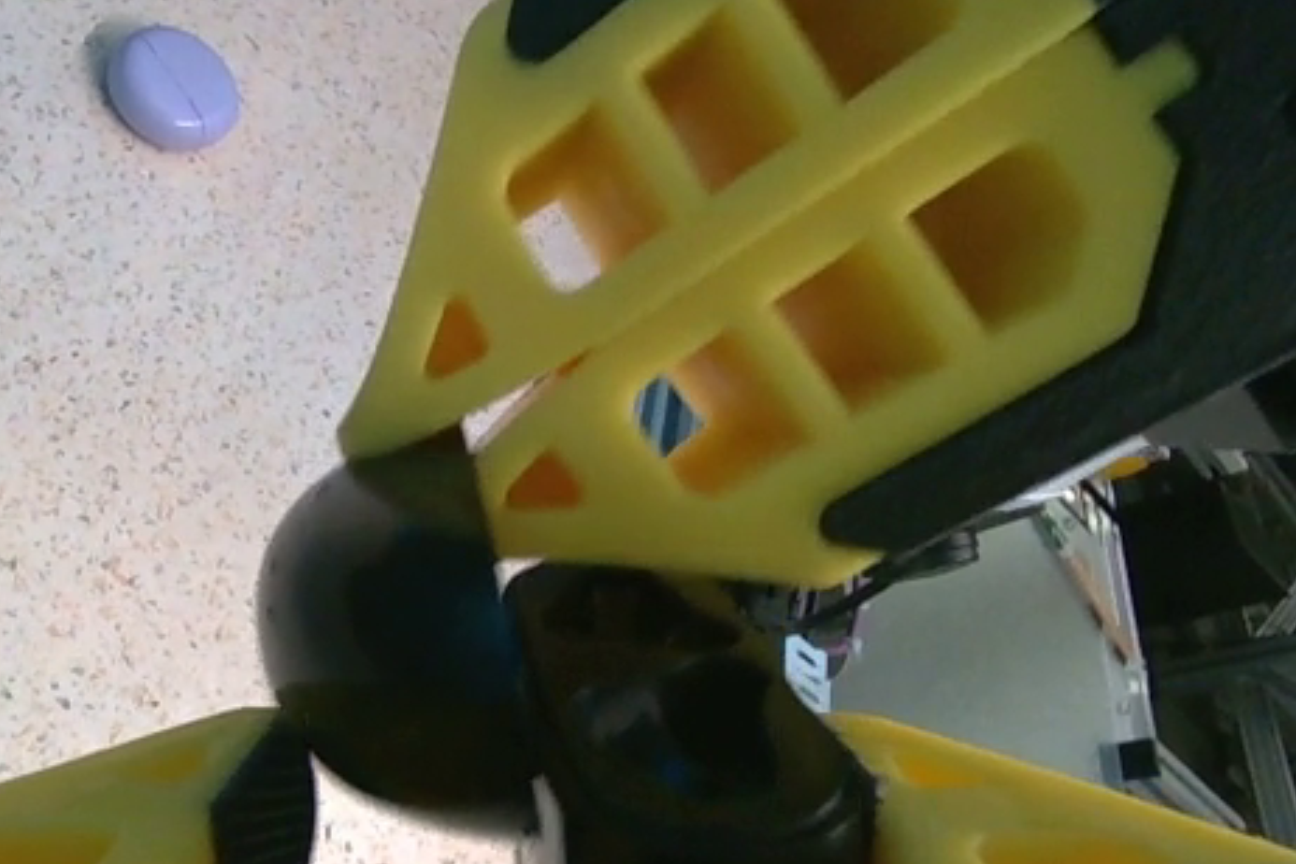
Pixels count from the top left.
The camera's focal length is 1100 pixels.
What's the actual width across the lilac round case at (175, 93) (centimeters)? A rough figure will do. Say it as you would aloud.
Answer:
Five centimetres
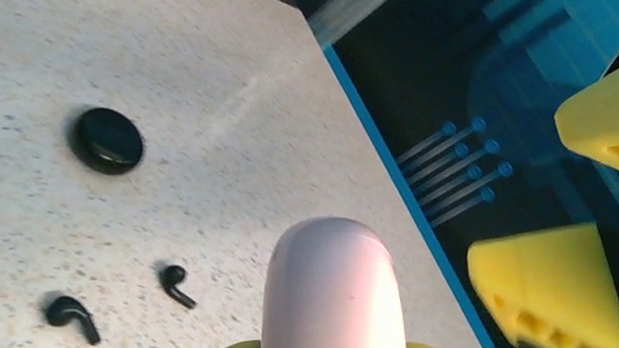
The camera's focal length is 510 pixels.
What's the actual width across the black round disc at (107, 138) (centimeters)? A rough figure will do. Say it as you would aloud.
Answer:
Four centimetres
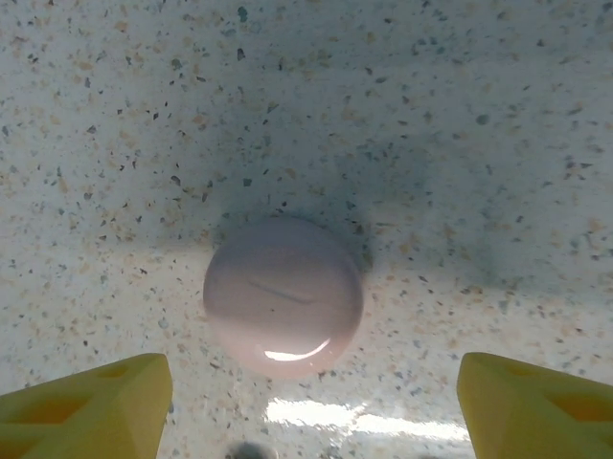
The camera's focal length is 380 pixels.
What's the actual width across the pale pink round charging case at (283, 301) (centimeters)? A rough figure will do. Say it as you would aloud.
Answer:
Five centimetres
